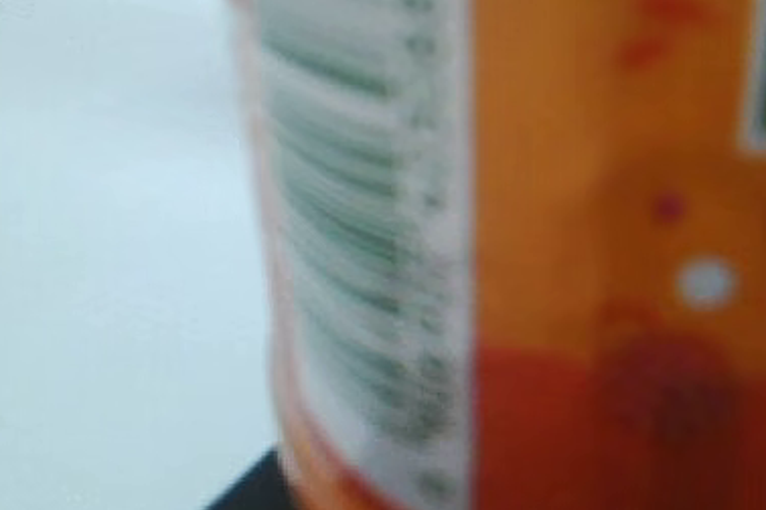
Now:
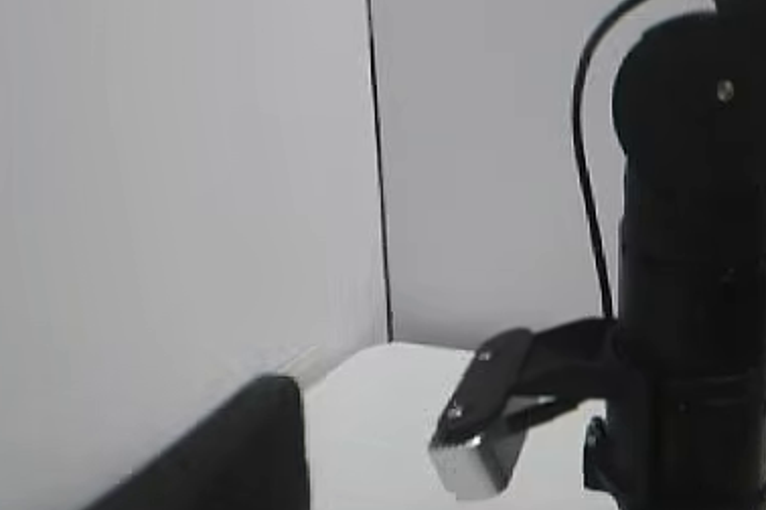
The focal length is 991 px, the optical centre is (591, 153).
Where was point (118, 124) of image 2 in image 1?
out of view
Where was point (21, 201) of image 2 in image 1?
out of view
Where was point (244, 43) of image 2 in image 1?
out of view
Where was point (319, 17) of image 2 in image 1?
out of view
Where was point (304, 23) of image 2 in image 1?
out of view
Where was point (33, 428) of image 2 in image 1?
out of view
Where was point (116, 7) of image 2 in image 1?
out of view
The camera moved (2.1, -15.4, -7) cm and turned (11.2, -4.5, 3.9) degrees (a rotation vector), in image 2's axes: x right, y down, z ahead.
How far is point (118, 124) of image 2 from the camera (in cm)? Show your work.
In image 1: out of view, so can't triangulate
Depth by eye ≈ 59.1 cm
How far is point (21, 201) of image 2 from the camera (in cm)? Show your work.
In image 1: out of view, so can't triangulate
Depth by eye ≈ 54.1 cm
